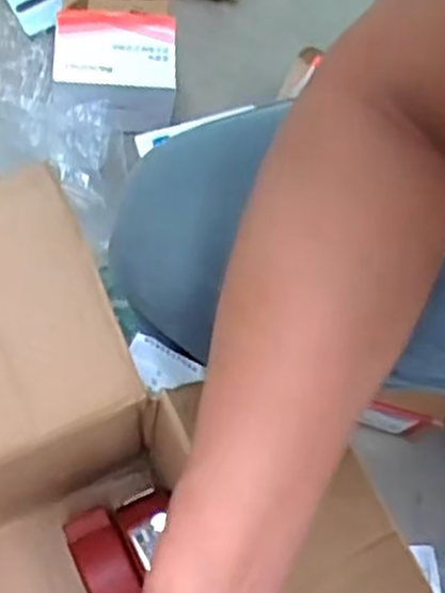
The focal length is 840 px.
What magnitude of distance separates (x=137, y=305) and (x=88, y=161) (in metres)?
0.272

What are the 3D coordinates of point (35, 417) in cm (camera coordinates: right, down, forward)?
(-9.9, 6.4, 44.0)

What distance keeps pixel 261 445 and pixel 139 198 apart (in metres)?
0.170

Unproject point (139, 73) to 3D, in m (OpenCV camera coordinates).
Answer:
(-0.074, -0.197, 0.742)

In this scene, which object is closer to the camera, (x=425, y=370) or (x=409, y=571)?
(x=425, y=370)

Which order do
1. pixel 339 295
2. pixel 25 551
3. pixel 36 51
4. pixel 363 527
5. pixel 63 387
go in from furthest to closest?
pixel 36 51 > pixel 25 551 > pixel 363 527 > pixel 63 387 > pixel 339 295

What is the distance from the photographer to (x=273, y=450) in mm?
346

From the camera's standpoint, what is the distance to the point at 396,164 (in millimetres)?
338

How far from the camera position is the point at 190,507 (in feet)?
1.116

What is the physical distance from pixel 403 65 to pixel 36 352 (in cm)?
23.5

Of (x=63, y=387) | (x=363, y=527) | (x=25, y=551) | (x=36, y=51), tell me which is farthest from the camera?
(x=36, y=51)

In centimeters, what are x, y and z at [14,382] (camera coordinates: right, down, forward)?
(-11.0, 4.5, 43.8)

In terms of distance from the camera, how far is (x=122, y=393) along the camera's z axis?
1.475ft

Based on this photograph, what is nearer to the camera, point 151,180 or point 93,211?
point 151,180

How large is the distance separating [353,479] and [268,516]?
0.179m

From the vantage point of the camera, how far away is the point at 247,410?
0.342 meters

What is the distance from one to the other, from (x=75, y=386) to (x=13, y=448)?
0.046 meters

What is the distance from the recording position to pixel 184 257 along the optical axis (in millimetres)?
443

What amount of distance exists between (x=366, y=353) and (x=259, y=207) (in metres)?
0.076

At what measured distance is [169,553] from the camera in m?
0.339

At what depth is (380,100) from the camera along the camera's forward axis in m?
0.335

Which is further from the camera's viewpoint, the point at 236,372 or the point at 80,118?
the point at 80,118

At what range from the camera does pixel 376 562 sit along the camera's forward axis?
1.607 feet
